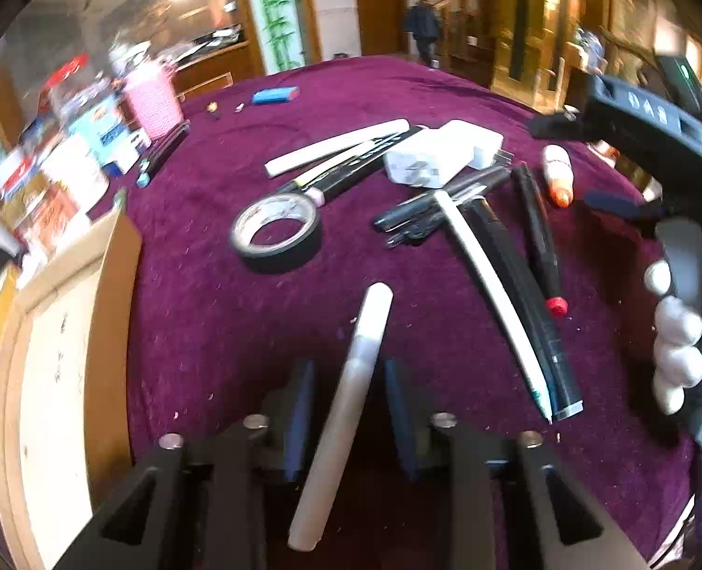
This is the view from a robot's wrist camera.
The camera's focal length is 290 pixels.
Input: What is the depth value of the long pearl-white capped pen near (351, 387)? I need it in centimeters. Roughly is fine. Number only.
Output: 11
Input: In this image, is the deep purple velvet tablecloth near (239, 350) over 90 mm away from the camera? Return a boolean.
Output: True
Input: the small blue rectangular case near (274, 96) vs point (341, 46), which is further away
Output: point (341, 46)
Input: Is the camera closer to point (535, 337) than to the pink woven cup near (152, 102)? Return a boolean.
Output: True
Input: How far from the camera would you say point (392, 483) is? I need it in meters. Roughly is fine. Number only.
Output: 0.10
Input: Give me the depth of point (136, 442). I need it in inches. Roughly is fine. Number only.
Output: 4
